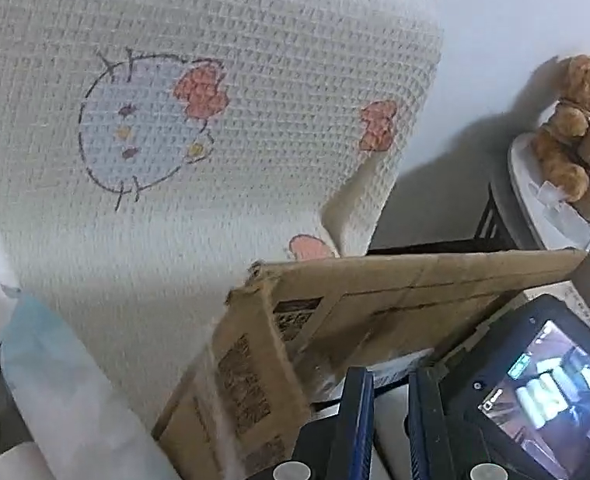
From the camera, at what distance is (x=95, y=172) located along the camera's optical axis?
1.090 ft

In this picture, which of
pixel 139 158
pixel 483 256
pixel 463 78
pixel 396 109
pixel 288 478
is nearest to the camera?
pixel 288 478

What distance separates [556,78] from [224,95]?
25.75 inches

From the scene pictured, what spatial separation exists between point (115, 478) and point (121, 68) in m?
0.232

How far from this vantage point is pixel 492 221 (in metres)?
0.750

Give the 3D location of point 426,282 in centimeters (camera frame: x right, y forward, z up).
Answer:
(6.2, 22.0, -2.0)

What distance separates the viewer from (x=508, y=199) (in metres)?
0.711

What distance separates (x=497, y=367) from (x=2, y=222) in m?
0.338

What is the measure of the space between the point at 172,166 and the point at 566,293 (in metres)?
0.314

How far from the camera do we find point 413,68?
0.369 m

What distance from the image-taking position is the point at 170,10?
0.259 metres

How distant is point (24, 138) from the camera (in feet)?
0.914

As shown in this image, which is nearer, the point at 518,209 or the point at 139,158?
the point at 139,158

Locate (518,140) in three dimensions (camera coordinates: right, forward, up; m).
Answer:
(0.388, 0.765, 0.181)

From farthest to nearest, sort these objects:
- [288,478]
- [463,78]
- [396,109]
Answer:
[463,78] → [396,109] → [288,478]

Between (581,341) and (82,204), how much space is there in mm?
344

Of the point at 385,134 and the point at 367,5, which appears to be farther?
the point at 385,134

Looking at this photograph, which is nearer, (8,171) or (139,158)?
(8,171)

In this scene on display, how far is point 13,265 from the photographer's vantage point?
1.027ft

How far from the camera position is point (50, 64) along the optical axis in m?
0.250

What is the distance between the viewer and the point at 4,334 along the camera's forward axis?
0.236 m

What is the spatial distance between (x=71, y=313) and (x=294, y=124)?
0.736 ft

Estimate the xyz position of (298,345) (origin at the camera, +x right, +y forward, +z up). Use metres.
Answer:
(0.001, 0.206, -0.045)
